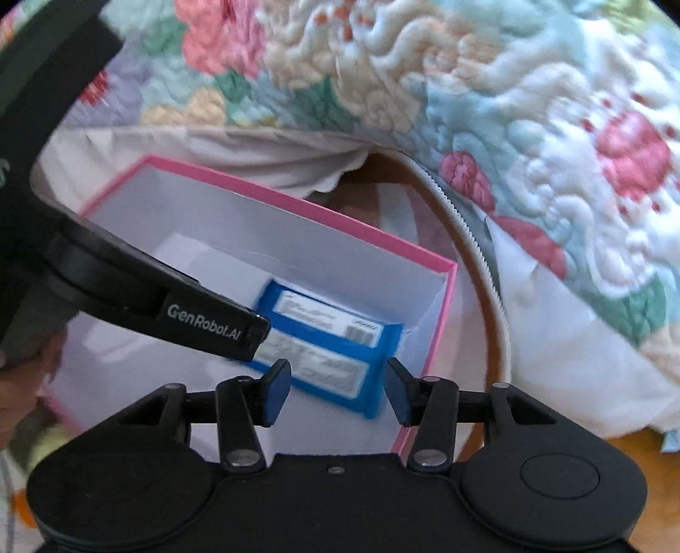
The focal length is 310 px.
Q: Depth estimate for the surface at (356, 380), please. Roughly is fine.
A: roughly 228 mm
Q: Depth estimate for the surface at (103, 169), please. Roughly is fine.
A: roughly 277 mm
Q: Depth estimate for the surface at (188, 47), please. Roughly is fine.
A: roughly 209 mm
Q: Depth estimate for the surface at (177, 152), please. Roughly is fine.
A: roughly 277 mm
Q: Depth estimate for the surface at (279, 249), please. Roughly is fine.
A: roughly 262 mm
